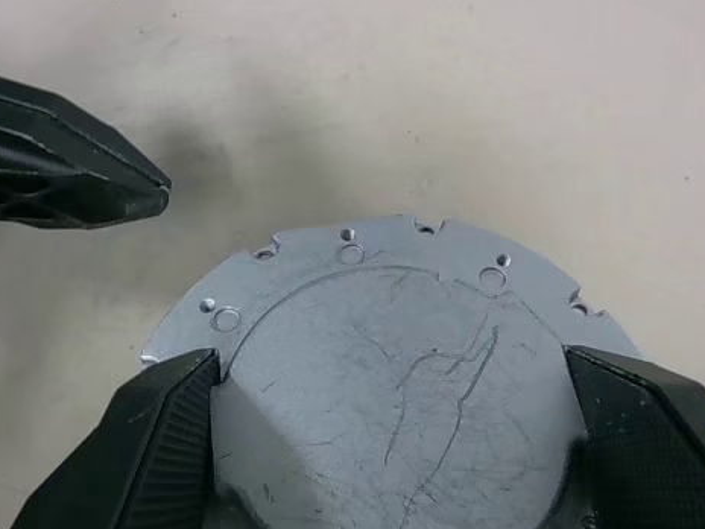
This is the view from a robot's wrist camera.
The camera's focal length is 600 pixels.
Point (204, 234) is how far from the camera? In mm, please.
183 millimetres
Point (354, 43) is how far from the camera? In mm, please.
242 millimetres
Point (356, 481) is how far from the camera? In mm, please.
85 millimetres
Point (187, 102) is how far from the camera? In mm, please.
225 millimetres
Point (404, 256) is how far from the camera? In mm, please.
114 millimetres
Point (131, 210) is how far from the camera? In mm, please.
135 millimetres
